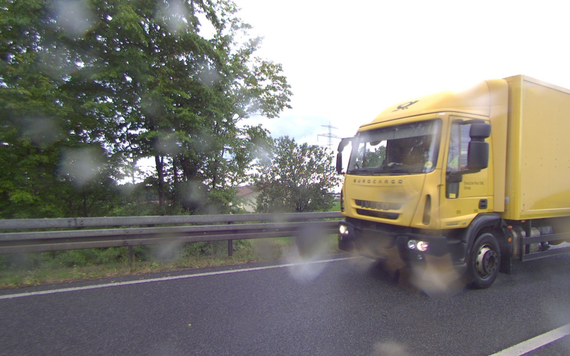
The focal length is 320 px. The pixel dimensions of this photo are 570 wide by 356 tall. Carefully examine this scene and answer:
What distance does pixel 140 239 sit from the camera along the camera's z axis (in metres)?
5.83

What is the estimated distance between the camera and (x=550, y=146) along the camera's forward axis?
5813mm

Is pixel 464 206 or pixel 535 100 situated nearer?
pixel 464 206

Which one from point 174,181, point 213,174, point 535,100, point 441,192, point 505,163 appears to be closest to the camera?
point 505,163

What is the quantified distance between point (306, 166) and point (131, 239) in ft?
83.8

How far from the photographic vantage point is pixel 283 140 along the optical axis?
31889 millimetres

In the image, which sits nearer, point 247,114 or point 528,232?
point 528,232

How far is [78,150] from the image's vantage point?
7431 mm

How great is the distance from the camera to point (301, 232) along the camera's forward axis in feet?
25.1

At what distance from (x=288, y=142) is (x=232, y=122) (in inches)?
790

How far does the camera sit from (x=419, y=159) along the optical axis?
287 inches

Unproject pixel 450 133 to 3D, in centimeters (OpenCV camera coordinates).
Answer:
(281, -72, 560)

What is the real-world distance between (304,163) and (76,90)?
28857mm

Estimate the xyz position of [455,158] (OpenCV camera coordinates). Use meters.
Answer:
(3.41, -0.37, 6.58)

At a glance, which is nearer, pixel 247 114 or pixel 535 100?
pixel 535 100

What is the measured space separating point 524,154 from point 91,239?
7543 mm

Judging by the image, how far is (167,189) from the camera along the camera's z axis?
1105 centimetres

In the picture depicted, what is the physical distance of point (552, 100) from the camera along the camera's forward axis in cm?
576

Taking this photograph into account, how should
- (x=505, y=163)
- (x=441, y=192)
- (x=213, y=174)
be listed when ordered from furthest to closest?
(x=213, y=174) → (x=441, y=192) → (x=505, y=163)

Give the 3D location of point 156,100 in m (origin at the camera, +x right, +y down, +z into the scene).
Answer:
(-3.11, -1.79, 7.83)

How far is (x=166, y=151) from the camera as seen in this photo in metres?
8.87

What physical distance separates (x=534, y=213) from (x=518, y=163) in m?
0.89

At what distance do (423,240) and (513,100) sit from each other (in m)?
2.80
